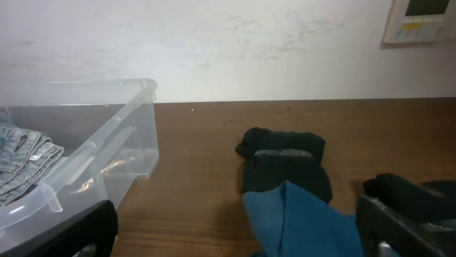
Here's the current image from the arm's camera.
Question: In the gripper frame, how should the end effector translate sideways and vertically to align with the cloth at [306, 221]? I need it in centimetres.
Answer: It's 7.1 centimetres right and 8.9 centimetres down.

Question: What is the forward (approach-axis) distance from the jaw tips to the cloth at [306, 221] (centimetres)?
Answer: Estimated 8.0 centimetres.

